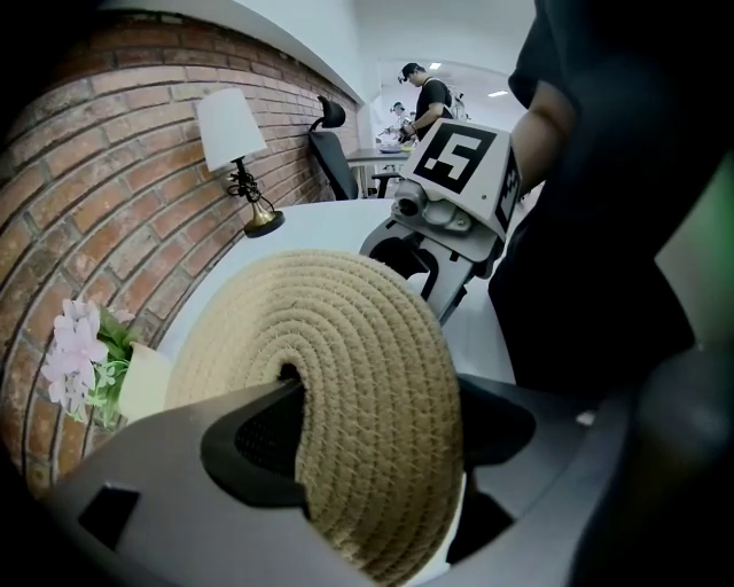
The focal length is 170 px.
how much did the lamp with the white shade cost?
can't tell from the photo

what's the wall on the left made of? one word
brick

How far does the camera sit from pixel x=272, y=216? Roughly is fine.
About 46 cm.

For pixel x=381, y=376 and pixel x=328, y=206, whose distance to the camera is larger?
The farther one is pixel x=328, y=206.

In three-dimensional space, how far apart are pixel x=345, y=392 and the spot at x=334, y=344? Roughly is fine.
Estimated: 3 cm.

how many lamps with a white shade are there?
just one

Find the distance between the spot at x=334, y=344 and the camera. Roughly is fine.
Somewhere near 10 cm.

